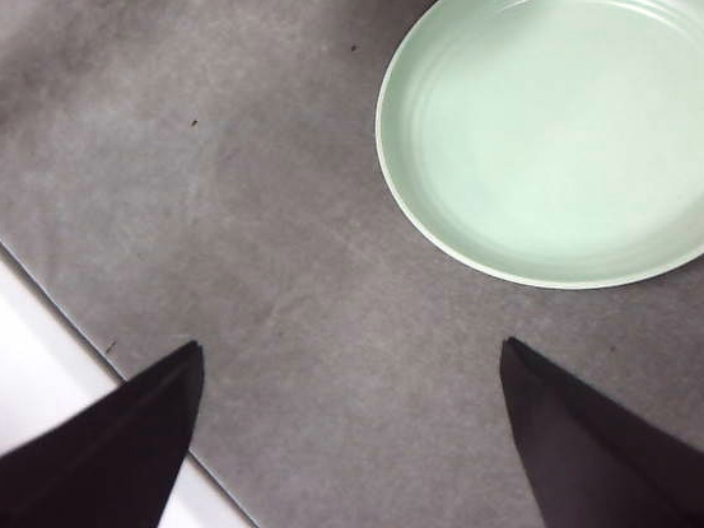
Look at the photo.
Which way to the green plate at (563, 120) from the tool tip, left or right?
The green plate at (563, 120)? right.

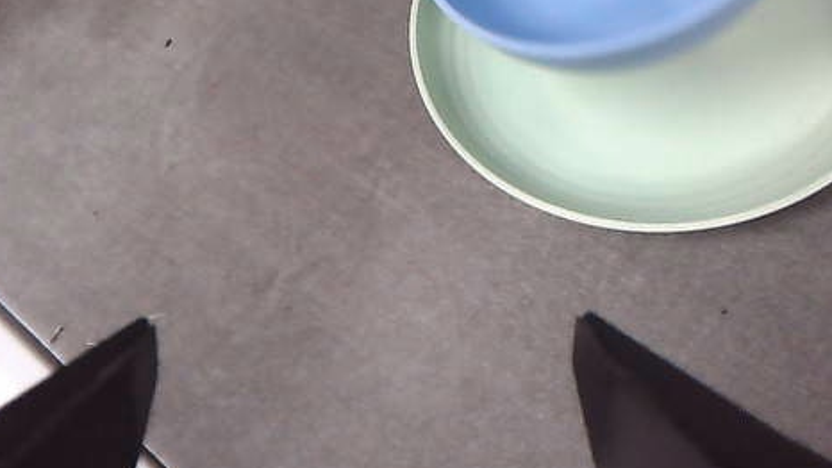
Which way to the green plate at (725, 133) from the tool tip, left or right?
The green plate at (725, 133)? right.

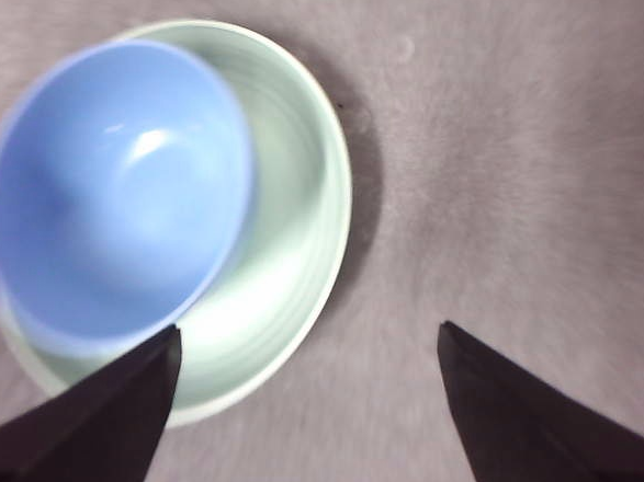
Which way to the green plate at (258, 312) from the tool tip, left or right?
The green plate at (258, 312)? left.

